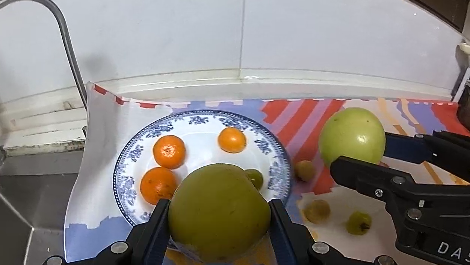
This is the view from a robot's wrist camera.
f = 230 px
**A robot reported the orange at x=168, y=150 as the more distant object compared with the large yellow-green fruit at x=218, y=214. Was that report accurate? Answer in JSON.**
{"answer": "yes"}

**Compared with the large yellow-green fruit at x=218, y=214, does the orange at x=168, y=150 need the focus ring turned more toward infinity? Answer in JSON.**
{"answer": "yes"}

